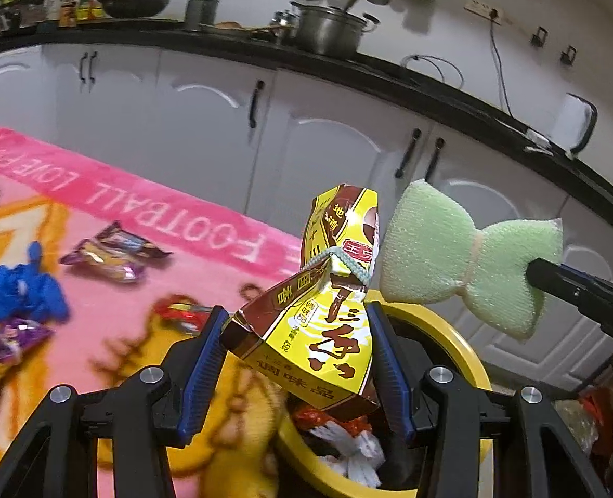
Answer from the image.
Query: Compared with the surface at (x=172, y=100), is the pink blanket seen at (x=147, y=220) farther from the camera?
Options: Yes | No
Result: No
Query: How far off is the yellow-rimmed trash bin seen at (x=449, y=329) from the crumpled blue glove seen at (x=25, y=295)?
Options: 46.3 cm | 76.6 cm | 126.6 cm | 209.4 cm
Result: 46.3 cm
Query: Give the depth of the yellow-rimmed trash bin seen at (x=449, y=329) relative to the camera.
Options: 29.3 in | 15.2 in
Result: 15.2 in
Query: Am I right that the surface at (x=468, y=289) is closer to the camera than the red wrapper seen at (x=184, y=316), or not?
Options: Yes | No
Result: Yes
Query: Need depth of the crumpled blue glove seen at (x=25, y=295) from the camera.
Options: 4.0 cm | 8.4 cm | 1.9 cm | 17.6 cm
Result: 17.6 cm
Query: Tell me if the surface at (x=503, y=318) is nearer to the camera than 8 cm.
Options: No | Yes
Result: No
